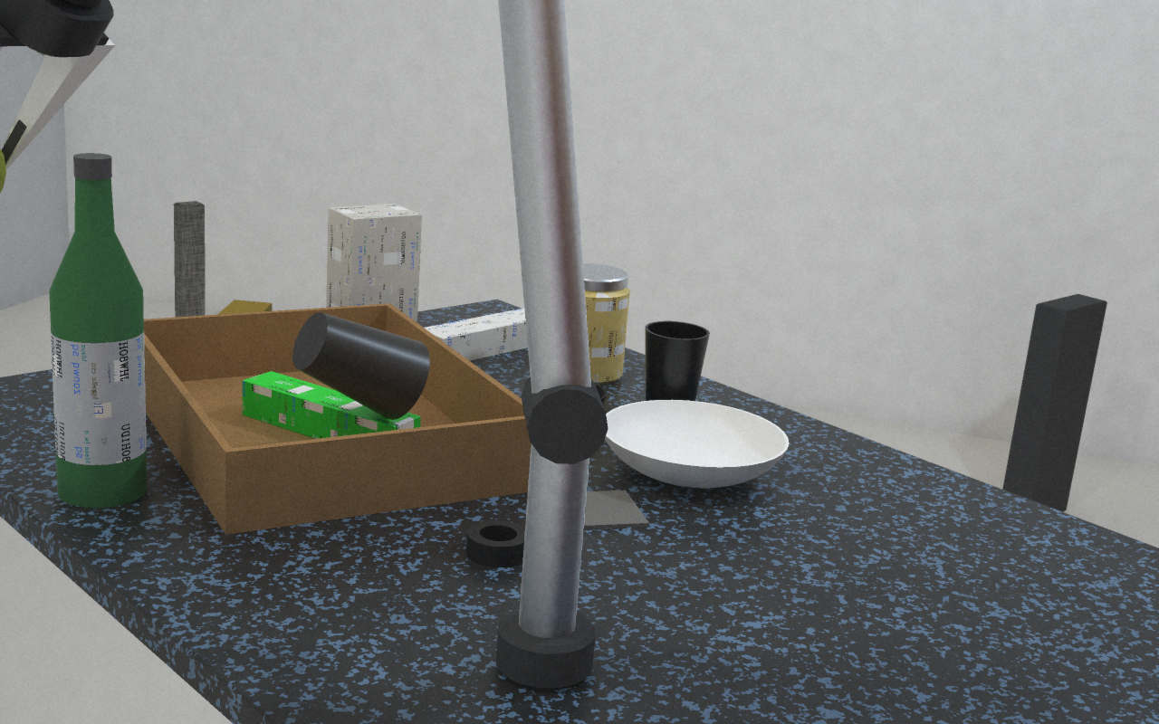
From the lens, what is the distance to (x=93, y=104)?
189.81 inches

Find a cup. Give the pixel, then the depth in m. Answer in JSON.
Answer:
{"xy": [363, 363], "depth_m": 1.284}

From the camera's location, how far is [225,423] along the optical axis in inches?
55.57

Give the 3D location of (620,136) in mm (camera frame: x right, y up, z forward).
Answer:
(128, 704, 4304)

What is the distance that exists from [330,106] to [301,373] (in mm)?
3144

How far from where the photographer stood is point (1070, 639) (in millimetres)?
1107

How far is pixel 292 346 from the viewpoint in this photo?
1571mm

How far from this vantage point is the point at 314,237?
471.0 centimetres

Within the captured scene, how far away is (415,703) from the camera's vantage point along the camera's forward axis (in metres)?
0.944

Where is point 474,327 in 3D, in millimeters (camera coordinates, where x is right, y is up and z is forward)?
(-129, 43, 1691)

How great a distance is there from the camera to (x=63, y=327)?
115.7 centimetres

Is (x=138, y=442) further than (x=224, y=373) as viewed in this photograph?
No

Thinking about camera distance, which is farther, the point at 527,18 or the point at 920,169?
the point at 920,169

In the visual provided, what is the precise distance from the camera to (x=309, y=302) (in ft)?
15.696

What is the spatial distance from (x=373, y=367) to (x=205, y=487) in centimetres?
18.7

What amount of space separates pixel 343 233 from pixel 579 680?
33.13 inches

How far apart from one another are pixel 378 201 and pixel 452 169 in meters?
0.290

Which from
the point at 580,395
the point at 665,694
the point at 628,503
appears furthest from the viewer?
the point at 628,503
